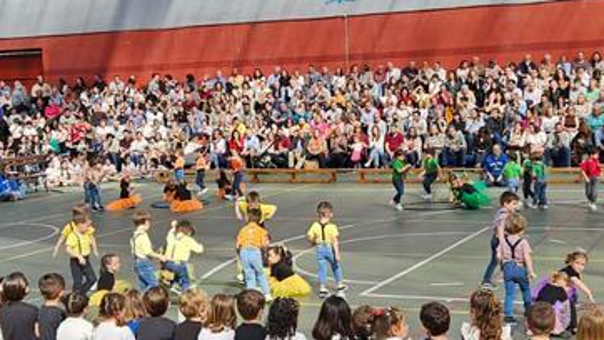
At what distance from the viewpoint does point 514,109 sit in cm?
2681

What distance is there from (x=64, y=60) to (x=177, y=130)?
9.46 meters

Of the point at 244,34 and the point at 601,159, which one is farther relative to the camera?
the point at 244,34

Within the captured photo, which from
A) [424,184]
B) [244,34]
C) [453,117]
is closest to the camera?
[424,184]

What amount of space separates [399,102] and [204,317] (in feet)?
69.9

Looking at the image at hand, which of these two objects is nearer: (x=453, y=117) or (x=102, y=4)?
(x=453, y=117)

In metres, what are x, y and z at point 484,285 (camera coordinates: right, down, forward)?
(2.69, 1.70, 12.71)

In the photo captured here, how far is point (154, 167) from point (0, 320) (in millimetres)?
22354

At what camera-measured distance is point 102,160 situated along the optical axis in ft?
104

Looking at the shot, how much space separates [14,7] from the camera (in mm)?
40398

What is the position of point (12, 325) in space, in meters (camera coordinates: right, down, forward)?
(-3.01, 1.63, 9.43)

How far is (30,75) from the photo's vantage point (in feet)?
134

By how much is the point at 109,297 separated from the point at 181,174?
51.6ft

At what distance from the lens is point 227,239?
18.2 metres

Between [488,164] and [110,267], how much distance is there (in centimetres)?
1487

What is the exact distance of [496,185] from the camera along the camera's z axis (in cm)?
2342

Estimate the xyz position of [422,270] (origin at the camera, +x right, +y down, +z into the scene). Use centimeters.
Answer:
(200, 166, 1434)

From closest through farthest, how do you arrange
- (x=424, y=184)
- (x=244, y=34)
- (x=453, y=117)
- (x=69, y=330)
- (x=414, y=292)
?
(x=69, y=330) < (x=414, y=292) < (x=424, y=184) < (x=453, y=117) < (x=244, y=34)

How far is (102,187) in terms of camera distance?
29371 mm

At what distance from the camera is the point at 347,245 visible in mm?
17001

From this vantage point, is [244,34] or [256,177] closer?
[256,177]

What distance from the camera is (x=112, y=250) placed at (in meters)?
17.9

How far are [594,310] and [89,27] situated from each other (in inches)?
1368
